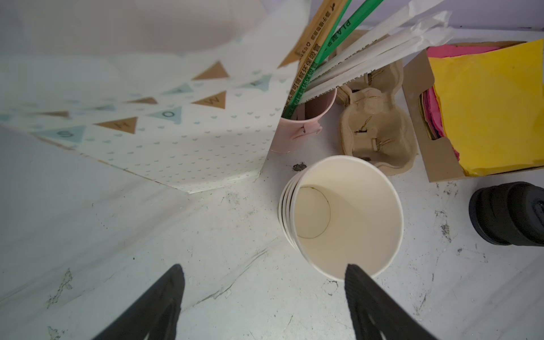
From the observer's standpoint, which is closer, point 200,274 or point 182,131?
point 182,131

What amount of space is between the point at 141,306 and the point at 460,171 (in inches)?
15.48

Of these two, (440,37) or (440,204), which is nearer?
(440,37)

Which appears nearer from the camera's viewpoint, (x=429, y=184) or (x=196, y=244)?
(x=196, y=244)

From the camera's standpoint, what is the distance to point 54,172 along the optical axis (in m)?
0.288

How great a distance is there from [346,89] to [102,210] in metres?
0.397

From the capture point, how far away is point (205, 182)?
0.231 m

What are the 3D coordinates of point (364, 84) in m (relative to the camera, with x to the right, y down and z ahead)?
(0.170, -0.134, 0.331)

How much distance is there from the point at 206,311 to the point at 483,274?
43.4cm

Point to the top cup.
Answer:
(347, 214)

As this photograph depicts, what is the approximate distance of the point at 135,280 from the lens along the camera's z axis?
0.267 metres

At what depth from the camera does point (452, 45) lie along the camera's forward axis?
1.060 feet

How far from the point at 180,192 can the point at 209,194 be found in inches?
1.75

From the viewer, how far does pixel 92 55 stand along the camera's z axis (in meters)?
0.045

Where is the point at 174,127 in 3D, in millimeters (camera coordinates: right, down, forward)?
(-50, -20, 104)

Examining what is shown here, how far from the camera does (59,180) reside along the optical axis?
0.286 m

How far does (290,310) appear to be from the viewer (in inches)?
10.78

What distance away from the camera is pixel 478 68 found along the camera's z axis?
1.091 ft
